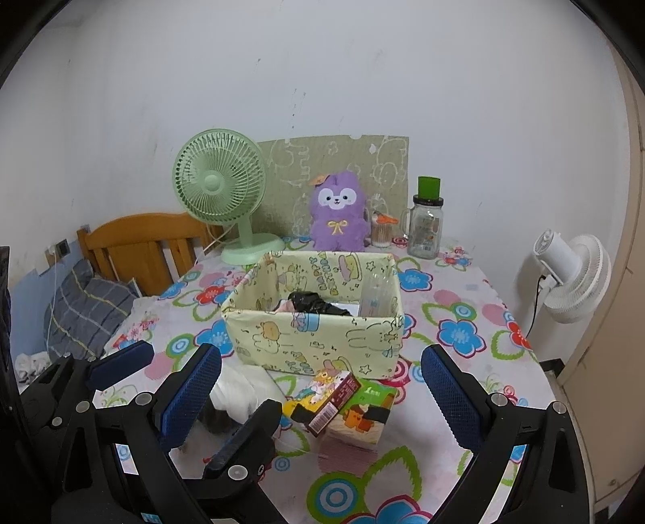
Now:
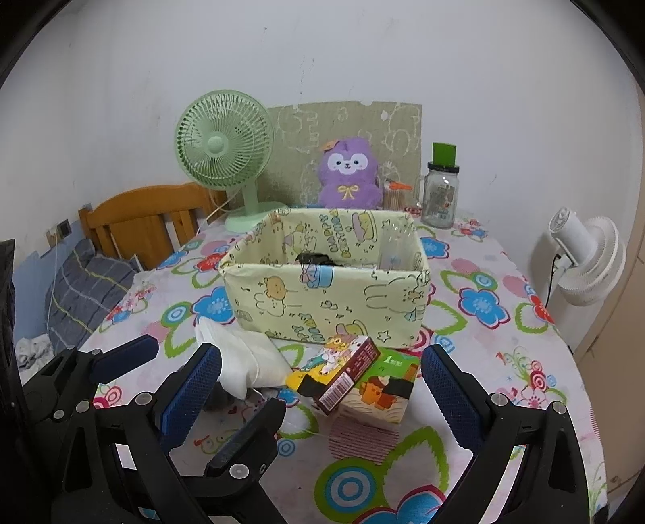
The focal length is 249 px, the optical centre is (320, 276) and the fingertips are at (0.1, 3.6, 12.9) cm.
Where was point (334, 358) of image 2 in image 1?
[321, 390]
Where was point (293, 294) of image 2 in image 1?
[285, 336]
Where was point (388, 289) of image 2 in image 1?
[366, 333]
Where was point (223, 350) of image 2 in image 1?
[227, 382]
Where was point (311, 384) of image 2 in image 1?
[302, 411]
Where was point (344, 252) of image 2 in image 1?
[332, 290]
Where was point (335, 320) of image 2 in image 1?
[322, 357]
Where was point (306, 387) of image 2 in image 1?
[298, 414]
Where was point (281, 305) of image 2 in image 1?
[275, 344]
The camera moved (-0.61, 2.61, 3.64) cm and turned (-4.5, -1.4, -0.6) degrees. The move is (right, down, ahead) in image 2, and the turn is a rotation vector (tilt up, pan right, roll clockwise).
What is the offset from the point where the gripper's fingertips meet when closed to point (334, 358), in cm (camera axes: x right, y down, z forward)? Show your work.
Same point in image 1: (321, 390)
Lens distortion: small
Without the rotation = (321, 390) rotated by (4.5, 1.4, 0.6) degrees = (326, 367)
Disparity in y = 367 - 358 = 9 px, too small to triangulate
Depth ~ 20.3 cm
Right of the camera ~ 1.2 cm
Down from the camera ~ 7.0 cm
From the fingertips = (right, down, depth) - fingertips = (1.2, 7.0, 20.3) - (0.1, 3.6, 12.9) = (1.1, 3.4, 7.4) cm
Between the fingers? no
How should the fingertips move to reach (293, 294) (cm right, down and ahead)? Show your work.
Same point in image 1: (285, 336)
Lens distortion: too large to triangulate
Depth ~ 22.1 cm
Right of the camera = (x - centre x) * depth / focal length = (293 - 320) * 22.1 / 249 = -2.4 cm
Down from the camera = (y - centre y) * depth / focal length = (294 - 276) * 22.1 / 249 = 1.6 cm
From the fingertips = (right, down, depth) - fingertips = (-2.4, 1.6, 22.1) - (0.1, 3.6, 12.9) = (-2.5, -2.0, 9.2) cm
Between the fingers? no
